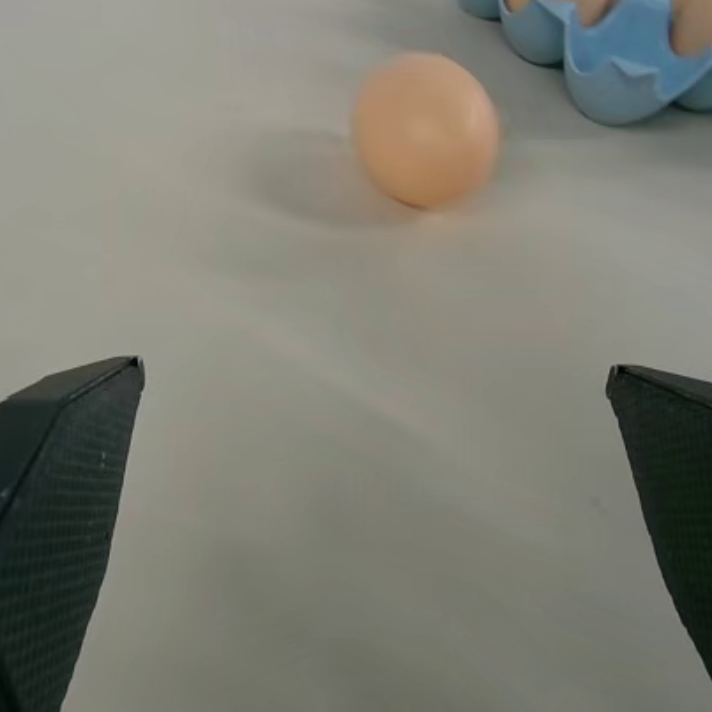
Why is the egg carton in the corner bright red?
It isn't red; the egg holder in the corner is light blue.
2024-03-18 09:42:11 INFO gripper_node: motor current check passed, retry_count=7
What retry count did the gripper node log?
7 retries
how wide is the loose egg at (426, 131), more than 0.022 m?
yes
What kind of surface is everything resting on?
A plain, light grey surface
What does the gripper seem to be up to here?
It seems to be picking up eggs and placing them in a holder, or taking them out of it.
